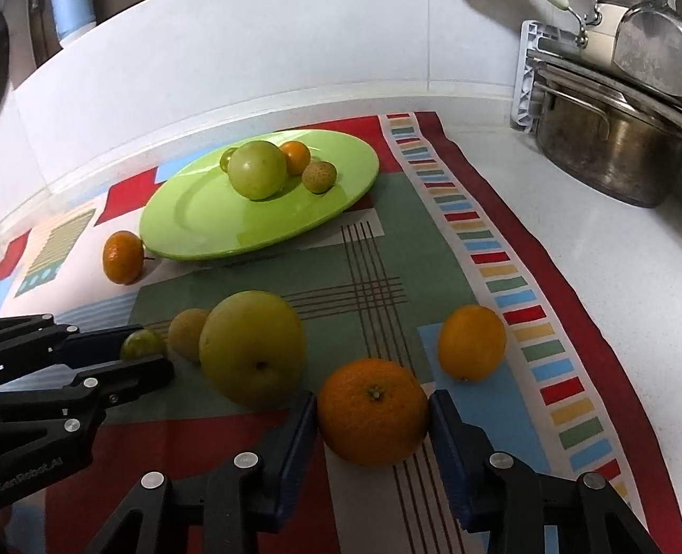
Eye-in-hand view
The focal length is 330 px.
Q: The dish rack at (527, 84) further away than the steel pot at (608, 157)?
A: Yes
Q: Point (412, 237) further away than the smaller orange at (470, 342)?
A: Yes
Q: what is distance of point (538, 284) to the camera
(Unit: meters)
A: 0.177
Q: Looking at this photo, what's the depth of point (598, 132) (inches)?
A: 8.9
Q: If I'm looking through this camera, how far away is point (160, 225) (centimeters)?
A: 24.9
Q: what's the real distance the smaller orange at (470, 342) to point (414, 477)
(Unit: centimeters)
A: 6.2
